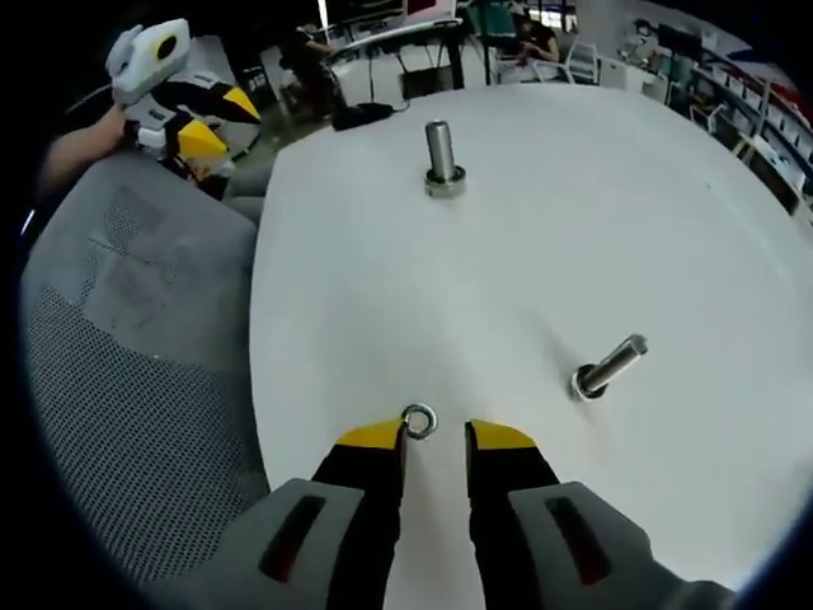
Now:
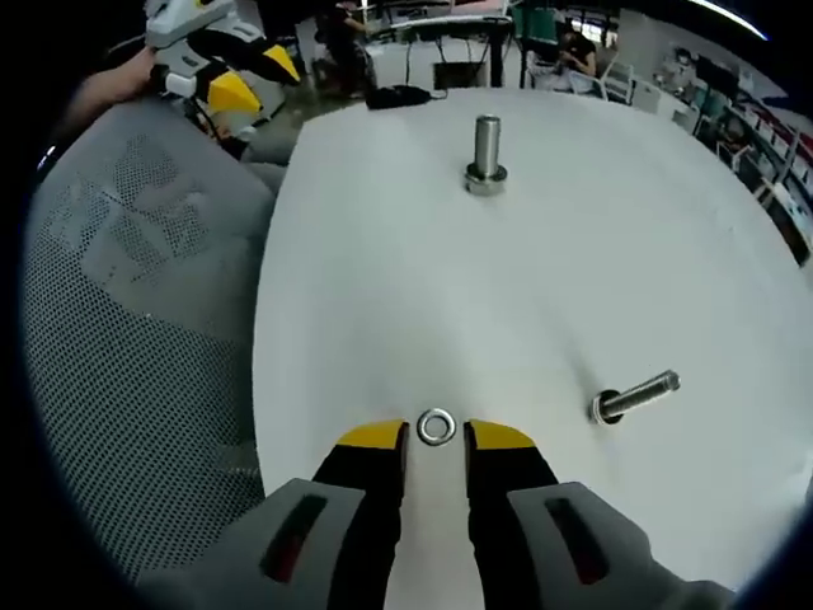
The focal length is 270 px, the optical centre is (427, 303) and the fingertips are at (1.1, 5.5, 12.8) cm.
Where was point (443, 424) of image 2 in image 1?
[425, 417]
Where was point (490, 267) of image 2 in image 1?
[457, 264]
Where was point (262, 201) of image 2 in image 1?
[245, 235]
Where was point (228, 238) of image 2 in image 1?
[218, 274]
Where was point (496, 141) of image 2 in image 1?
[448, 144]
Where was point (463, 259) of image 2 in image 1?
[430, 261]
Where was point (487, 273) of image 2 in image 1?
[454, 270]
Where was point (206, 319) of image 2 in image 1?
[209, 355]
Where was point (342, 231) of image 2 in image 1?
[319, 251]
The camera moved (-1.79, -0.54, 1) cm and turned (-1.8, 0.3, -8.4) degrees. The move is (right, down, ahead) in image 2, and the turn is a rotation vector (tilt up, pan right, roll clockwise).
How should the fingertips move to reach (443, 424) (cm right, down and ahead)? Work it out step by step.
In image 1: (425, 417)
Lens distortion: too large to triangulate
Estimated depth ≈ 12.2 cm
Right of the camera ≈ 0.8 cm
Down from the camera ≈ 5.9 cm
From the fingertips = (right, down, depth) - fingertips = (0.8, 5.9, 12.2) - (1.1, 5.5, 12.8) = (-0.3, 0.4, -0.6) cm
Is that point where the fingertips would close? yes
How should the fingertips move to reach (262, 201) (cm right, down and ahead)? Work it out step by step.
In image 1: (245, 235)
Lens distortion: too large to triangulate
Estimated depth ≈ 23.1 cm
Right of the camera ≈ -17.5 cm
Down from the camera ≈ -10.8 cm
From the fingertips = (right, down, depth) - fingertips = (-17.5, -10.8, 23.1) - (1.1, 5.5, 12.8) = (-18.6, -16.3, 10.3) cm
Is that point where the fingertips would close? no
